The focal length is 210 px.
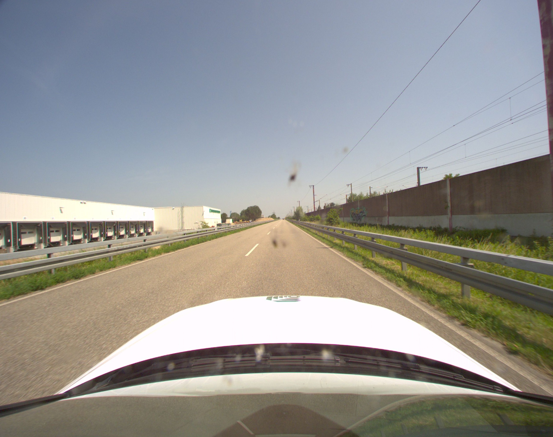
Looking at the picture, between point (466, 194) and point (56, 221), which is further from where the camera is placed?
point (56, 221)

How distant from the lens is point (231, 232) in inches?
917

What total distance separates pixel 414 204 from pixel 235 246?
1388cm

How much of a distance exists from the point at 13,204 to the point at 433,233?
170 feet

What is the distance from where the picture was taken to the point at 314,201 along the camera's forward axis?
6742 centimetres

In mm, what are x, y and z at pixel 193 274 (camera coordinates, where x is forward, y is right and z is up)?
(5947, -2490, -1620)

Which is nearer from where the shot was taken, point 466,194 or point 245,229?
point 466,194

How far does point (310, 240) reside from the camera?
1449 centimetres

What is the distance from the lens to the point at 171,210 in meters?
67.6

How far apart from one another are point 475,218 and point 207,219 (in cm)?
7070

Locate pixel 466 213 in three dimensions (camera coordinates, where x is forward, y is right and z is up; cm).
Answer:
(1152, 1038, 19)

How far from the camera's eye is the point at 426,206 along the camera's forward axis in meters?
14.7

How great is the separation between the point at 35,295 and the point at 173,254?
16.5ft

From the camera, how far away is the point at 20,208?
3132 cm

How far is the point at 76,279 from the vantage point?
5673 mm

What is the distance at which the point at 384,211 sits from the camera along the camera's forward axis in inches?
818

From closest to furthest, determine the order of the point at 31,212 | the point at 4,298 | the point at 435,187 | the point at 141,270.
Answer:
the point at 4,298 → the point at 141,270 → the point at 435,187 → the point at 31,212

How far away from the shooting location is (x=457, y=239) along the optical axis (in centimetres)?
868

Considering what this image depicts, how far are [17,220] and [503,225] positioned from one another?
53.8m

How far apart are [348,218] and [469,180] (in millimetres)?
21549

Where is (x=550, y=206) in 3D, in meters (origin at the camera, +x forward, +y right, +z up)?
(7.90, 10.31, 0.40)

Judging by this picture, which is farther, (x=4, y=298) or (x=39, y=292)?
(x=39, y=292)

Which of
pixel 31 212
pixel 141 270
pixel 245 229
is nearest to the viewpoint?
pixel 141 270
